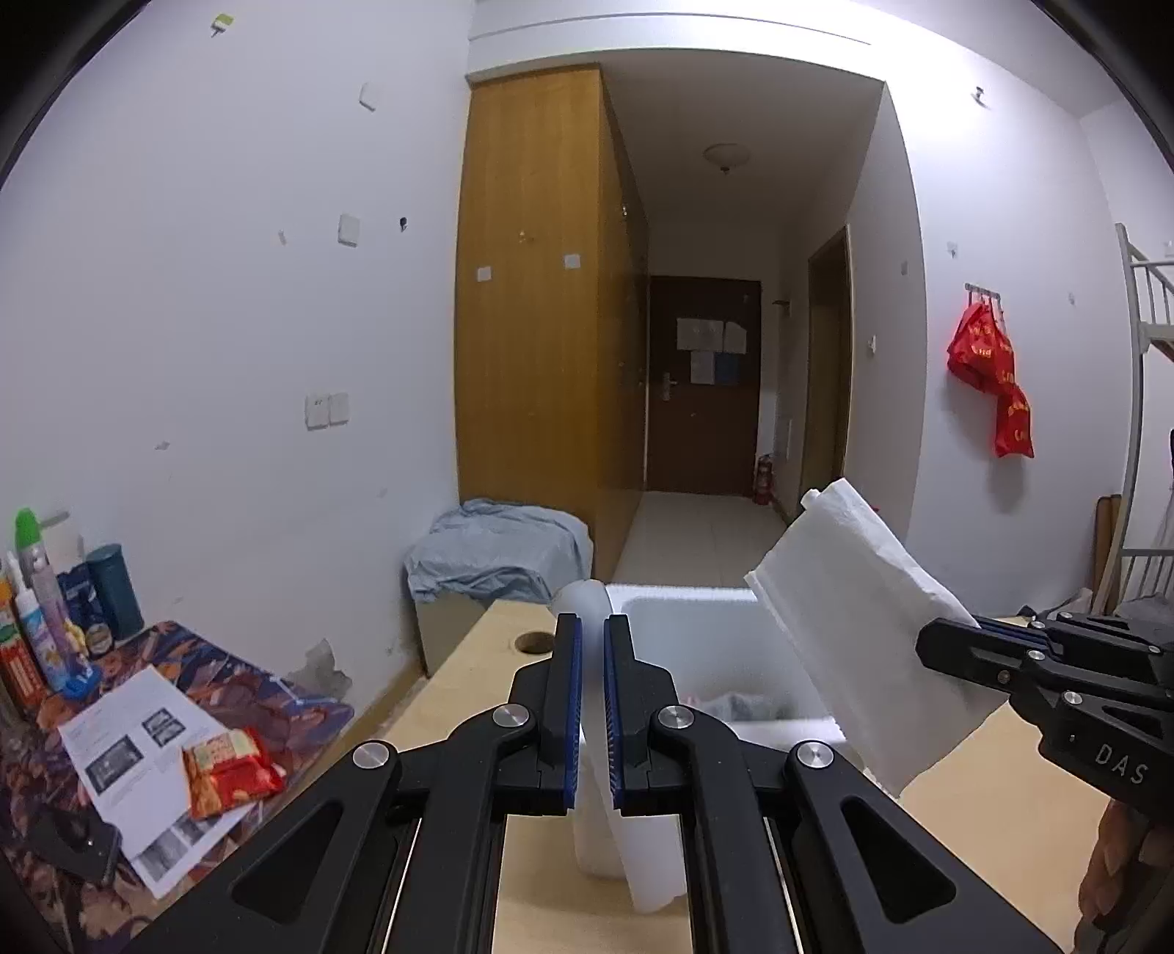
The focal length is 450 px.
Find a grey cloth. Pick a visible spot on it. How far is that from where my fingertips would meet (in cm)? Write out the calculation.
Where the fingertips would meet: pixel (588, 629), depth: about 13.1 cm
Grey cloth: pixel (486, 551), depth: about 149.4 cm
Forward = object depth - fingertip depth = 149.4 - 13.1 = 136.3 cm
Right of the fingertips: about -34.6 cm
Down from the fingertips: about 10.1 cm
Total distance = sqrt(forward^2 + right^2 + down^2) = sqrt(136.3^2 + (-34.6)^2 + 10.1^2) = 141.0 cm
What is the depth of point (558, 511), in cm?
178.8
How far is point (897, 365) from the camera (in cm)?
152.6
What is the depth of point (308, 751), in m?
0.341
